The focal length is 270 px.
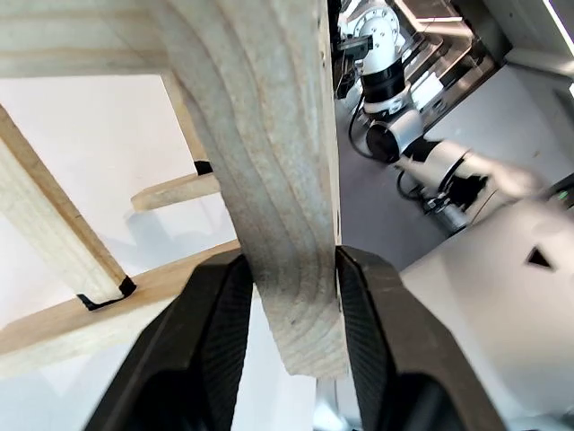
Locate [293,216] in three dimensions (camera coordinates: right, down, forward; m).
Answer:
(0.000, -0.005, 0.077)

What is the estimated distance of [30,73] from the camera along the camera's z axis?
0.061m

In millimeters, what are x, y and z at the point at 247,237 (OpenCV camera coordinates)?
(-13, 1, 81)

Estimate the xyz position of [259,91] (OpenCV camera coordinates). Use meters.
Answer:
(-0.007, -0.032, 0.060)

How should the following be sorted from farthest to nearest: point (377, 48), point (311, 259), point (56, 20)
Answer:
1. point (377, 48)
2. point (311, 259)
3. point (56, 20)

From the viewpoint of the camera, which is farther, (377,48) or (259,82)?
(377,48)

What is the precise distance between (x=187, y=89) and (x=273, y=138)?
21mm

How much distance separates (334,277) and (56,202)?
9.1 centimetres

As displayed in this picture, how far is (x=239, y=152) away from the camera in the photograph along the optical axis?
68 millimetres

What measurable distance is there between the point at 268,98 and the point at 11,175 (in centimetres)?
7.7

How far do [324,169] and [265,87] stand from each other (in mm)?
23

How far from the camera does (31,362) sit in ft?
0.383

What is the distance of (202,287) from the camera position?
0.223 ft

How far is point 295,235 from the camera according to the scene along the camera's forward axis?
0.262ft

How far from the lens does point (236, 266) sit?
0.077 meters

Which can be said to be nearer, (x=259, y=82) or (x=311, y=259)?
(x=259, y=82)

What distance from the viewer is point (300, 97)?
0.061m

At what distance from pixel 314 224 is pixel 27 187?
8.4cm

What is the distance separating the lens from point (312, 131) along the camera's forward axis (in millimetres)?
65

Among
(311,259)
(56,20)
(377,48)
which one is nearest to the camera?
(56,20)

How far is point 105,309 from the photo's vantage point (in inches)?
4.21

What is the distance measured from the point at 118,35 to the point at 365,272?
3.02 inches
